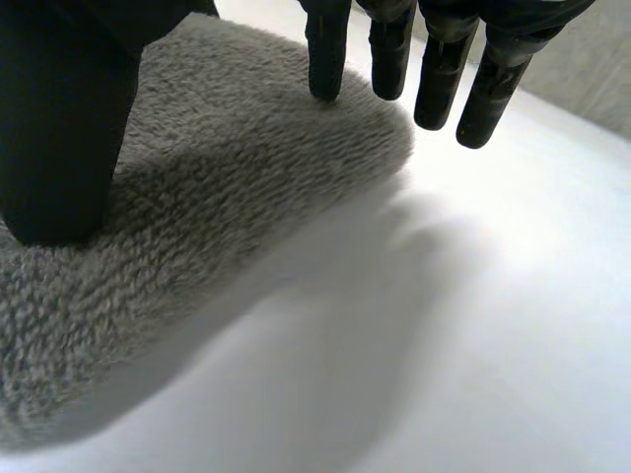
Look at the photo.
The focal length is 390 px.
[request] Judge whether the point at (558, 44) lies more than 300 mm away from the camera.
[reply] Yes
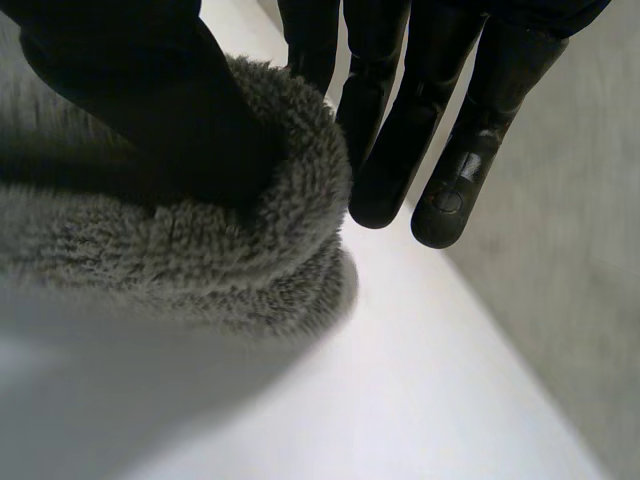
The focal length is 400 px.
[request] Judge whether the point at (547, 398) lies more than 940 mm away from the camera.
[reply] No
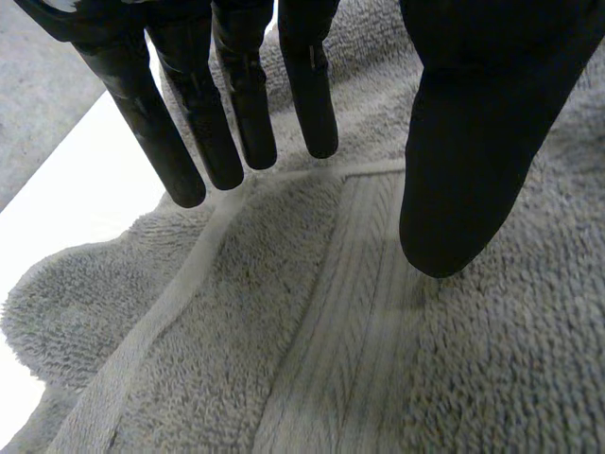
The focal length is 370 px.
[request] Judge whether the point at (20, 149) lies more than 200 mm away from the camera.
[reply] Yes
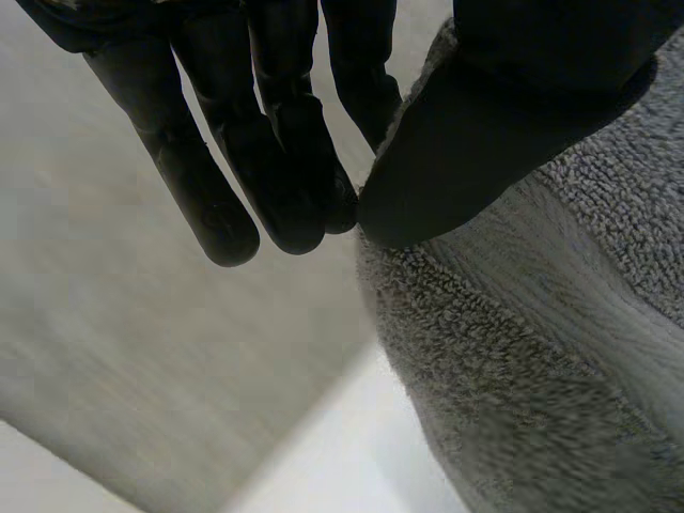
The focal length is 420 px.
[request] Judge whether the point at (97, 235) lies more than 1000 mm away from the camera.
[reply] No
